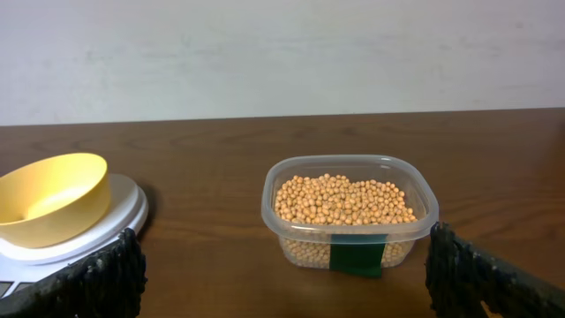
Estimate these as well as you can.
Can you tell me how I should move the hand, sideways, vertically and forward or back, to get to the white scale @ (28, 264) in millimeters? No need to be exact.
left 242 millimetres / down 136 millimetres / forward 132 millimetres

what's the forward distance to the pale-yellow bowl @ (56, 190) from the fingertips along the gripper's pointing direction
Use millimeters. No need to be exact.
about 215 millimetres

Relative to where the hand is now, is the pale-yellow bowl @ (56, 190) left or right?
left

